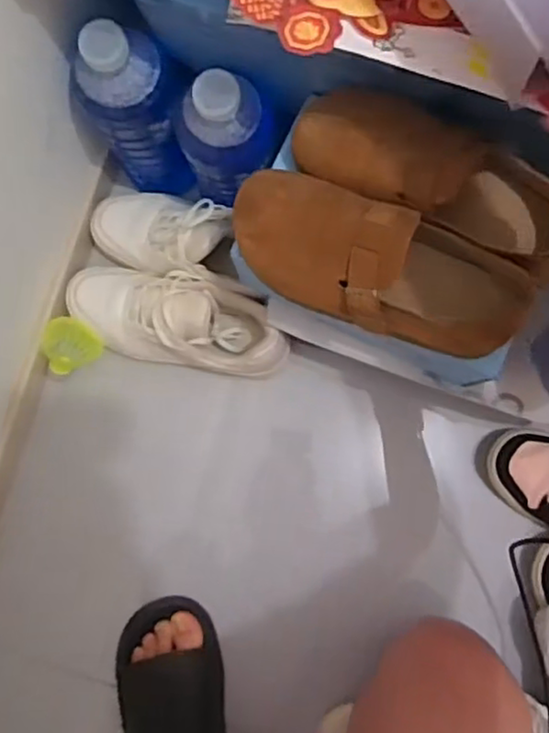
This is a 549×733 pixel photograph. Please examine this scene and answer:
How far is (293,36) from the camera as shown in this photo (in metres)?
0.432

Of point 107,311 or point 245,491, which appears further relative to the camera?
point 245,491

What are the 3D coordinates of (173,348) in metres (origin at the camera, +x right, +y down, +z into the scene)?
(-0.110, -0.020, 0.707)

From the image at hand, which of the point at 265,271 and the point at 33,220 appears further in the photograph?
the point at 33,220

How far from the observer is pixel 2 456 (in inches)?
29.44

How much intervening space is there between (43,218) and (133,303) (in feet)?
0.421

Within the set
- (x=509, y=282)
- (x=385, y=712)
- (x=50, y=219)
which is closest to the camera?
(x=509, y=282)

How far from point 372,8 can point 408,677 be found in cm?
57.1

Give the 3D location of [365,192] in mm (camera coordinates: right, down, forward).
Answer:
(75, -143, 531)

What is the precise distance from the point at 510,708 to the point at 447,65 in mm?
549

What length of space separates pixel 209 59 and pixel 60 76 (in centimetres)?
17.3

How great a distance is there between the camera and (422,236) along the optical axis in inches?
20.55

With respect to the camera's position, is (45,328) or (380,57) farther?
(45,328)

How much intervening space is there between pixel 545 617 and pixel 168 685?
424 mm

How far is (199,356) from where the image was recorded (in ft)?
2.342

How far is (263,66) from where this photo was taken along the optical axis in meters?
0.579

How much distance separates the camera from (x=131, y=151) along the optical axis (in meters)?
0.705

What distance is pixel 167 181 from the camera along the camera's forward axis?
2.632 ft

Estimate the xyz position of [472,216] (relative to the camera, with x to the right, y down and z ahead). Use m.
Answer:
(0.173, -0.131, 0.565)

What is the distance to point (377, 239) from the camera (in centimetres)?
49.4

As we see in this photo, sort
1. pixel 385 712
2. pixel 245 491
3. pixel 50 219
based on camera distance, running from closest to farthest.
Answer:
pixel 385 712 → pixel 50 219 → pixel 245 491

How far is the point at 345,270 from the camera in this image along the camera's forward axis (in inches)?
20.56

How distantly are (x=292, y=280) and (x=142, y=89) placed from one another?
235 mm
